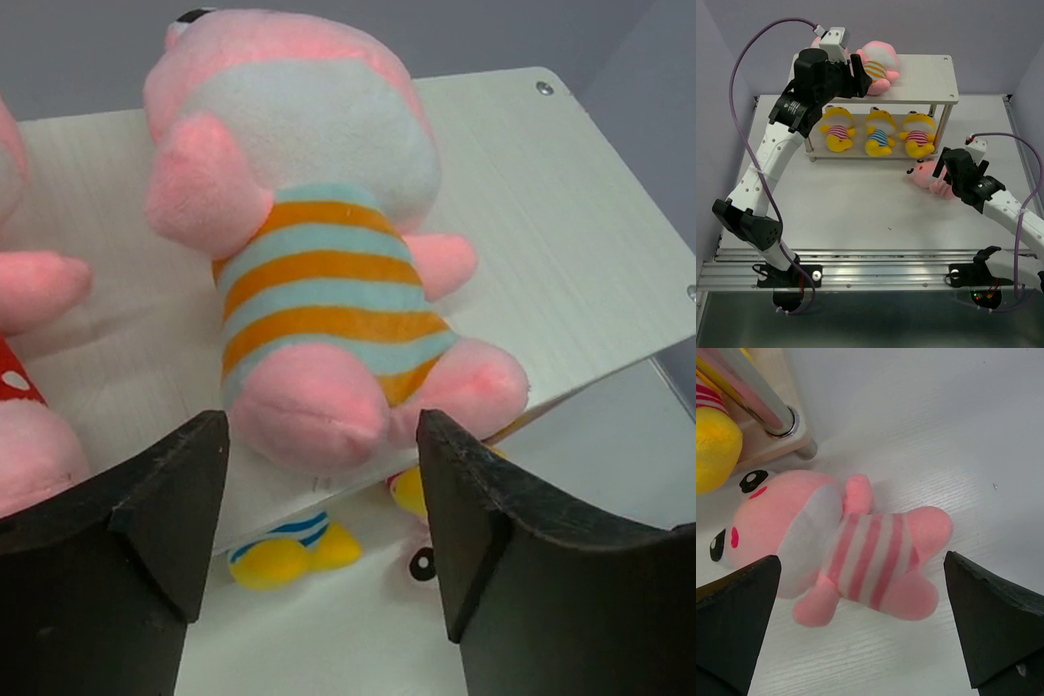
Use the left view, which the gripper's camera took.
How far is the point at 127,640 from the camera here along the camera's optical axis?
79mm

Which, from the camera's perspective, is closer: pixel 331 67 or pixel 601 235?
pixel 331 67

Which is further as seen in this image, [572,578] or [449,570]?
[449,570]

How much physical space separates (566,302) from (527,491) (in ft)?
0.71

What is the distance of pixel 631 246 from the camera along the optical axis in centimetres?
31.5

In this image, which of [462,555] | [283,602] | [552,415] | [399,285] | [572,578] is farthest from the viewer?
[552,415]

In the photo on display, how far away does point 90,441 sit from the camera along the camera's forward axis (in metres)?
0.19

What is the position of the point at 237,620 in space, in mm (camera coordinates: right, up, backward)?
(-97, -237, -489)

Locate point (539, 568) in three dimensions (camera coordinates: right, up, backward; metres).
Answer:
(0.021, -0.024, -0.061)

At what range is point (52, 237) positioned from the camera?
222 mm

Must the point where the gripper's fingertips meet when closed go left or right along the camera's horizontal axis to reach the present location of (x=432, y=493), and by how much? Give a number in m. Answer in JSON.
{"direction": "right", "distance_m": 0.025}

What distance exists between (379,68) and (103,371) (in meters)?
0.14

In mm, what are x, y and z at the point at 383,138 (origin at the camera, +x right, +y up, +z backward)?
(12, 70, -190)

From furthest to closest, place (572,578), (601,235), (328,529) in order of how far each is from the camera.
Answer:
(328,529) → (601,235) → (572,578)

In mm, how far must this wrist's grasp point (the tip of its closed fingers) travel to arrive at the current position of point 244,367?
30

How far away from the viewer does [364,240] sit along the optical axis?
0.18 meters

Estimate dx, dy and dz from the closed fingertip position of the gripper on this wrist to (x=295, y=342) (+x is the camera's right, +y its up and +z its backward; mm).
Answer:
(-8, 20, -8)

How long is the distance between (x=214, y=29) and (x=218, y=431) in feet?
0.41

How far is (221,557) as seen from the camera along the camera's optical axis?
0.50 metres

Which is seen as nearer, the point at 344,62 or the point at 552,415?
the point at 344,62

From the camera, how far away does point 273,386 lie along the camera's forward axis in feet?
0.50

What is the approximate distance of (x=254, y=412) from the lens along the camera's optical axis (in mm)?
156

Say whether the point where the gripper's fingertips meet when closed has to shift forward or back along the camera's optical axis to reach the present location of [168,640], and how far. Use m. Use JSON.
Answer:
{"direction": "back", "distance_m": 0.053}

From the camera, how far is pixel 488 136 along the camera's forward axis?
32.6 centimetres

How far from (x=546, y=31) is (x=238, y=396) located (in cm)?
65.6

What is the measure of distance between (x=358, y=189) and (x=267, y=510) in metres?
0.11

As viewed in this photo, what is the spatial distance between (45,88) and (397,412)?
1.360ft
